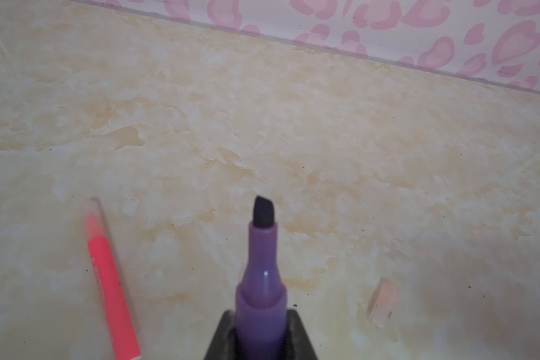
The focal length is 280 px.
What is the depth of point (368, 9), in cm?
45.0
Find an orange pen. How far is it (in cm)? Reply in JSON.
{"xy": [119, 320], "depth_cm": 20.7}
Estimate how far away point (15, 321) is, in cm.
20.6
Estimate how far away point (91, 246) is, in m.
0.231
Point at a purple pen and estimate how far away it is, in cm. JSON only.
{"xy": [261, 299], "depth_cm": 6.9}
